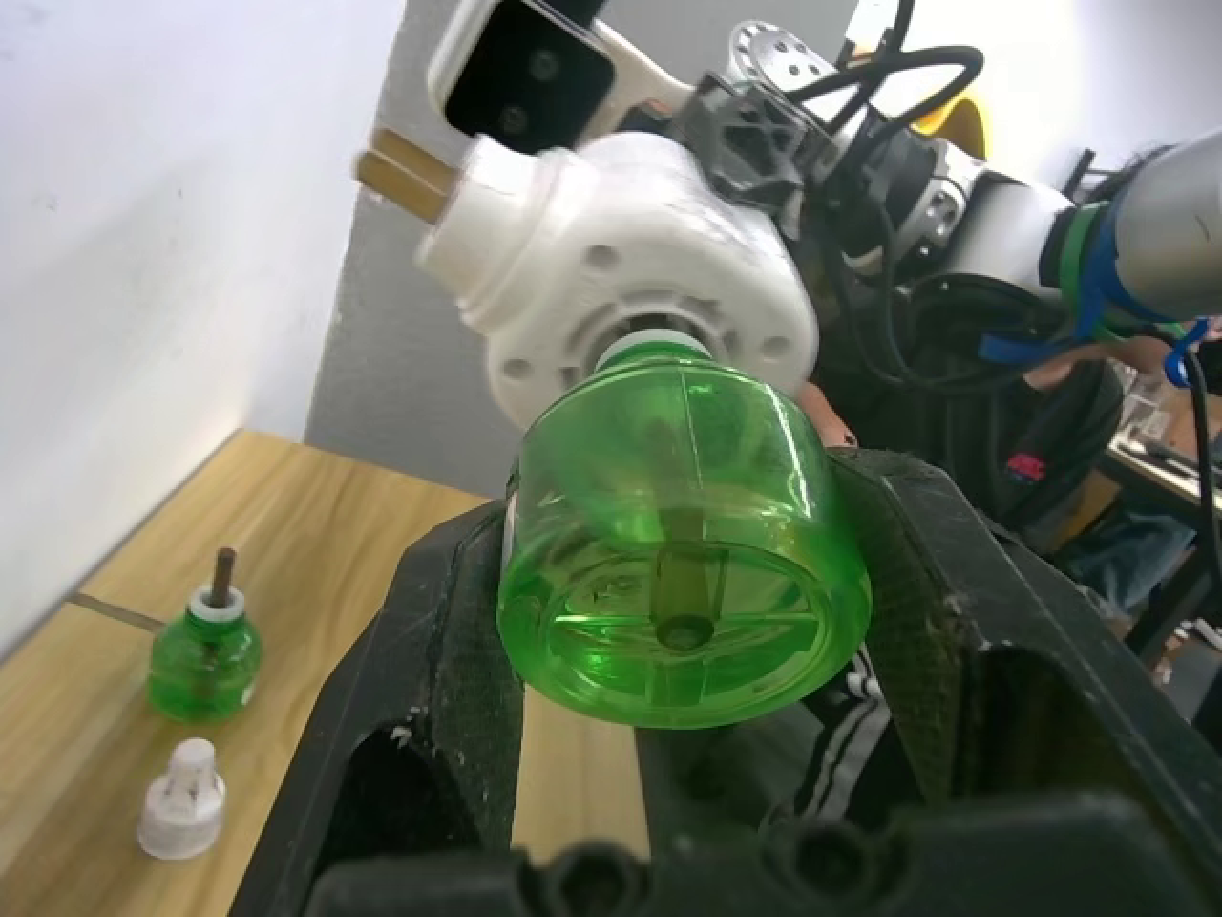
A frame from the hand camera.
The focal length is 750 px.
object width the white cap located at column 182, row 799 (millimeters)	29
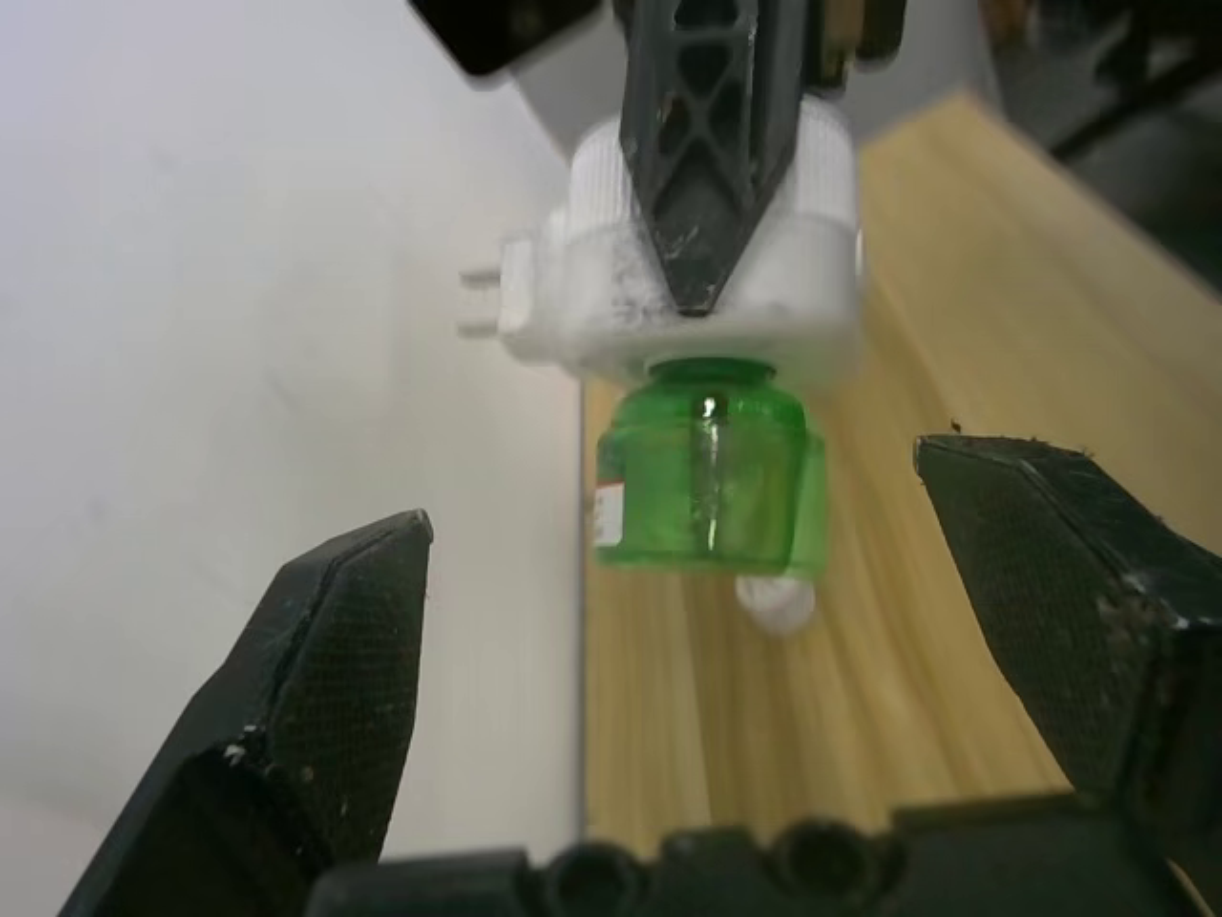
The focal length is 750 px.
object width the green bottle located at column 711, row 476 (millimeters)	33
